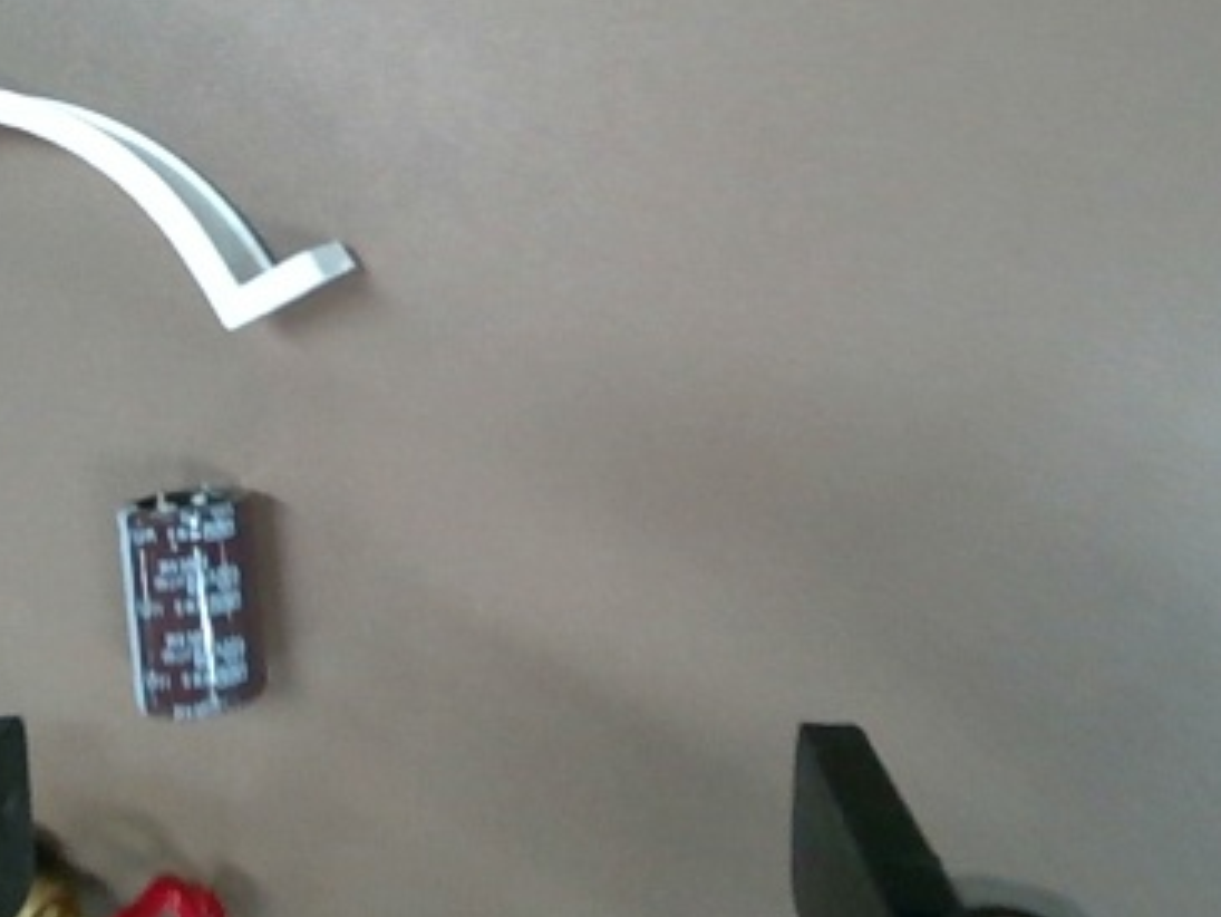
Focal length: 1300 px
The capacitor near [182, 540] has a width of 2.8 cm.
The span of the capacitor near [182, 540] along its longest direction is 4.9 cm.
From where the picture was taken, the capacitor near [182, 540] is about 28.8 cm away.
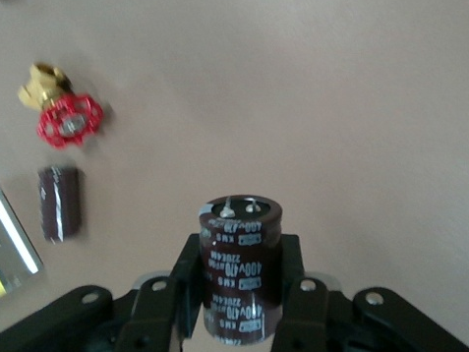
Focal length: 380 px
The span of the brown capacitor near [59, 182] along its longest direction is 6.5 cm.
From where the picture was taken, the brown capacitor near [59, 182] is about 33.1 cm away.
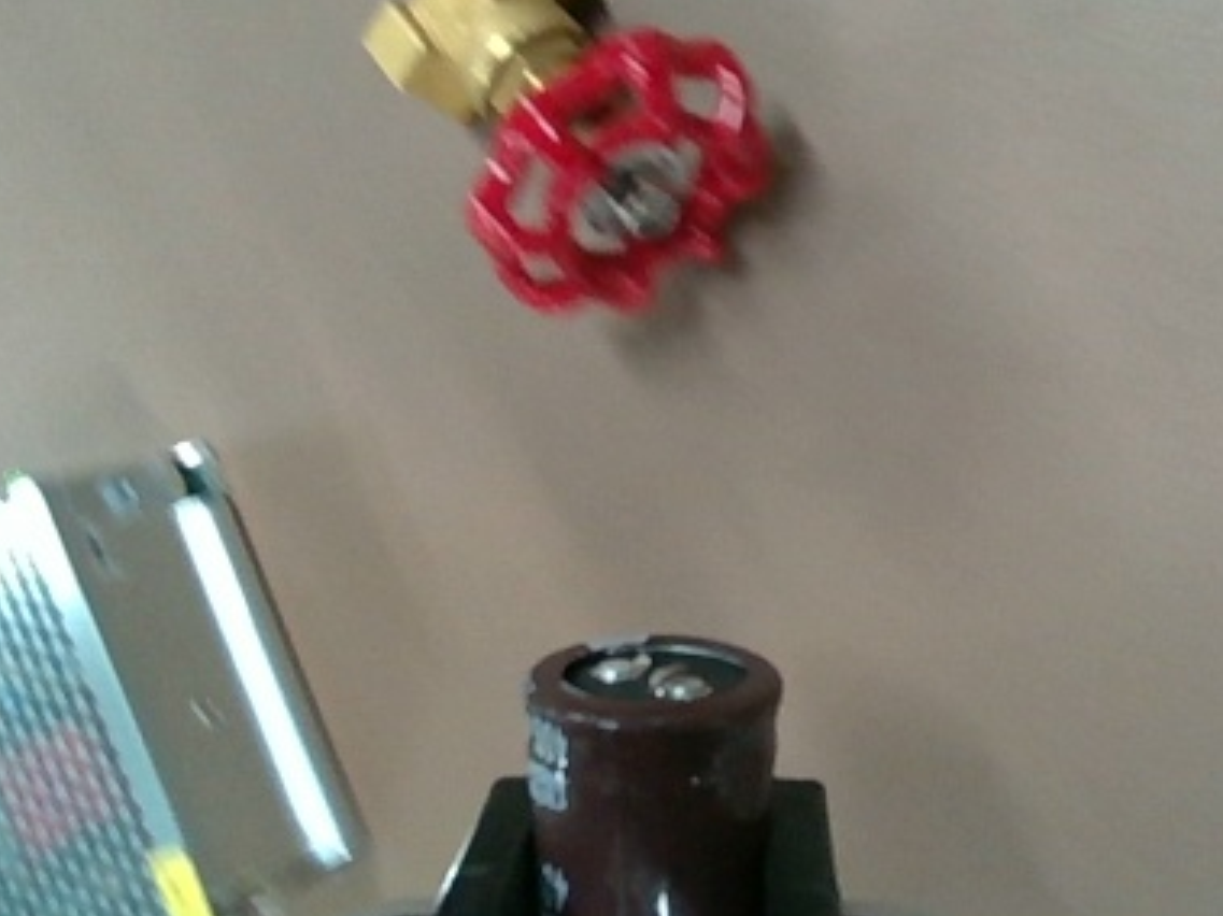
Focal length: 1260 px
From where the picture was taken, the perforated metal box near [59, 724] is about 25.3 cm away.
